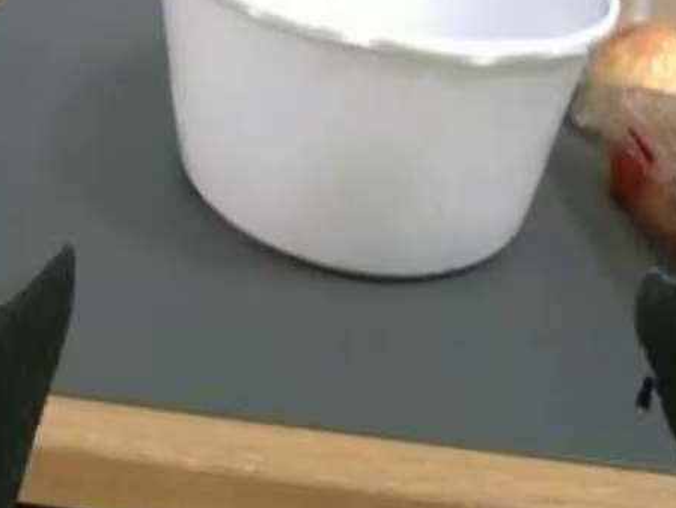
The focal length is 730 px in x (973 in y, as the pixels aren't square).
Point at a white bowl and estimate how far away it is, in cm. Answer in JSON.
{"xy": [354, 101], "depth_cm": 28.9}
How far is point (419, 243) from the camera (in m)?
0.326
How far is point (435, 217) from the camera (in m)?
0.320
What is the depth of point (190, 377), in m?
0.280
